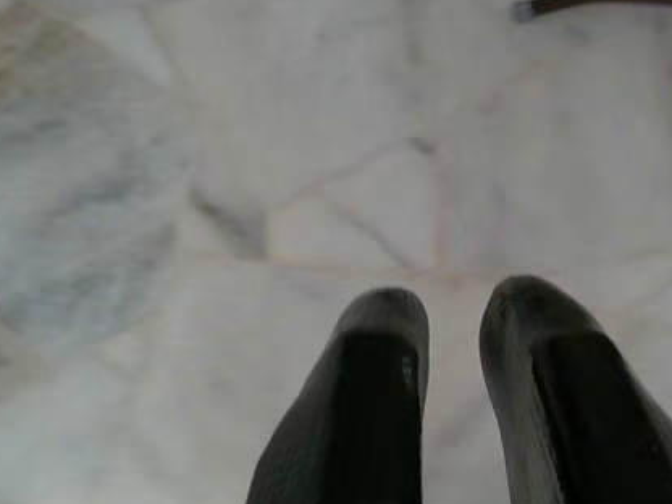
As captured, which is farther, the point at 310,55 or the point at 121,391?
the point at 310,55

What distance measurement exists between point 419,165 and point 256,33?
271 millimetres

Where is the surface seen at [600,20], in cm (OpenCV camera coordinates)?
(34.8, -30.6, 83.6)

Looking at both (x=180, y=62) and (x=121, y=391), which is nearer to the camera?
(x=121, y=391)

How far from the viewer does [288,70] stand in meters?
0.836

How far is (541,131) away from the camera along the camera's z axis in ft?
2.627

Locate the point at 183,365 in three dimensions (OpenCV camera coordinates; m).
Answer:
(-0.162, 0.123, 0.723)

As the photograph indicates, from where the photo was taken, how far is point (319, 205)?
0.787 m

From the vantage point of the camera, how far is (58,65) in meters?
0.857

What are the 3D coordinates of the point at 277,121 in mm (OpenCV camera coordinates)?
(-70, -158, 820)

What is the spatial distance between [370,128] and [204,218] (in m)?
0.227

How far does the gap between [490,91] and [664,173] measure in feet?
0.793

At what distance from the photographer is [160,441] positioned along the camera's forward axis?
2.293 ft

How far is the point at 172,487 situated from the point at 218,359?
136 mm

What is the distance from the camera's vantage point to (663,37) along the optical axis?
2.710ft

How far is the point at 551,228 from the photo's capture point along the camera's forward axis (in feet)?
2.524

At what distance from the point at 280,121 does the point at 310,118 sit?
3.8 centimetres

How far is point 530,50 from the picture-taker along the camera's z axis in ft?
2.716

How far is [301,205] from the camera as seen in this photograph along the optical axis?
788mm

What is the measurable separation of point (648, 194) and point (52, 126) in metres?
0.735
